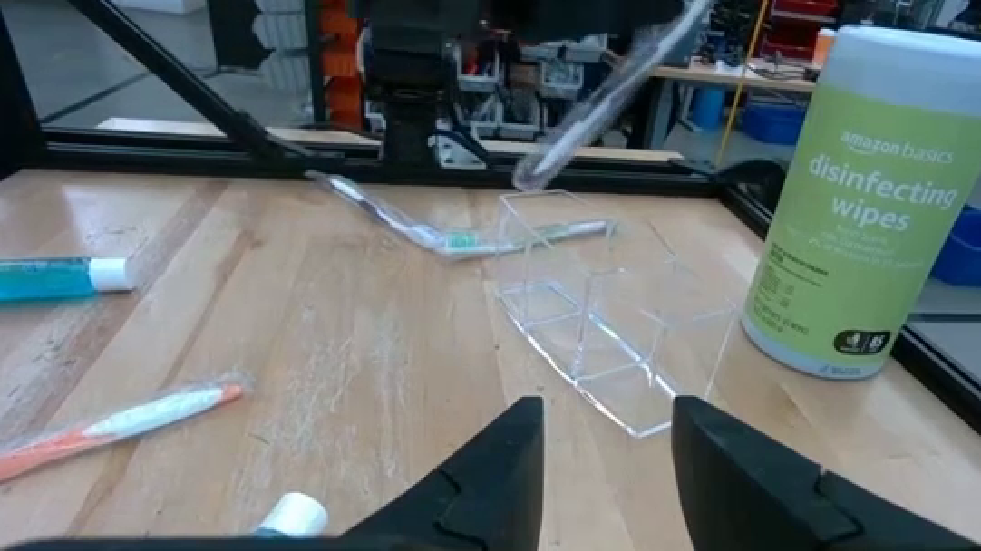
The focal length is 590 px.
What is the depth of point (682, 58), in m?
2.175
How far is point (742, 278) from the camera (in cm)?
53.0
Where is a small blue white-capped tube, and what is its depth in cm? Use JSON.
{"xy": [296, 521], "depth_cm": 24.1}
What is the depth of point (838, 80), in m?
0.338
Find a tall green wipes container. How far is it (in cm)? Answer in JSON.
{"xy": [916, 96], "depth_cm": 30.7}
